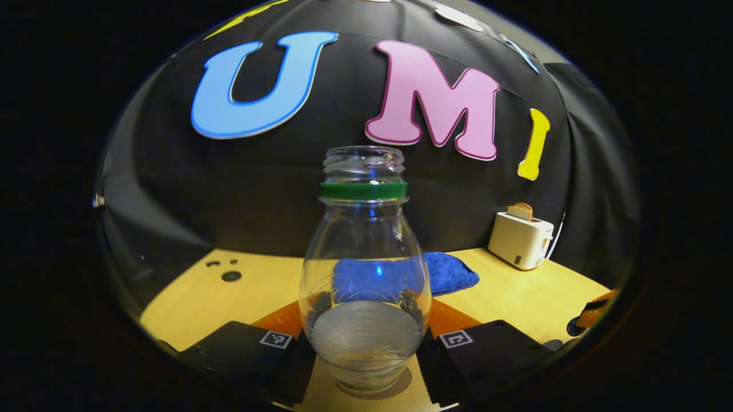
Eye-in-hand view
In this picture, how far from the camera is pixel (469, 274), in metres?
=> 0.352 m
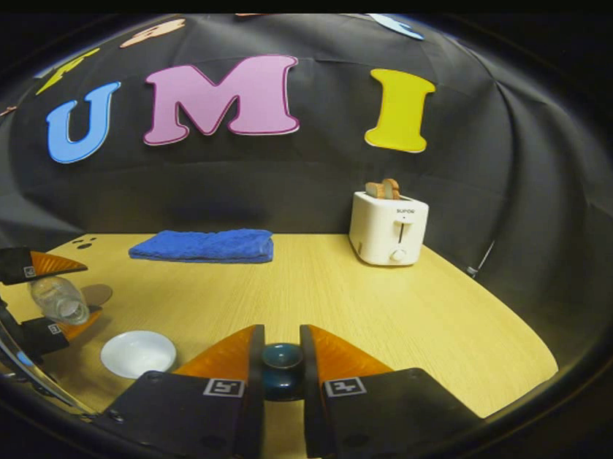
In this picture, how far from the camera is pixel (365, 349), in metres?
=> 0.208 m
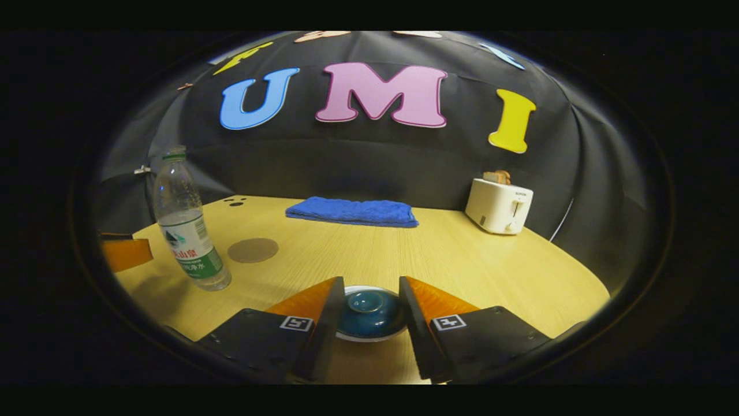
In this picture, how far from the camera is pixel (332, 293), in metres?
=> 0.111 m
